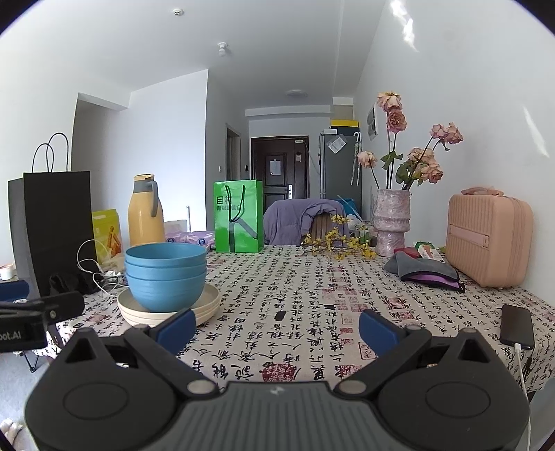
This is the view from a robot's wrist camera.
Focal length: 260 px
How far away does the point at (322, 84) sit from the point where this was shot? Round it. Spell it out.

Three hundred sixteen centimetres

Which of the bowls at pixel (165, 277) and the point at (365, 178) is the camera farther from?

The point at (365, 178)

Where in the image can you see a pink hard-shell case?

(489, 239)

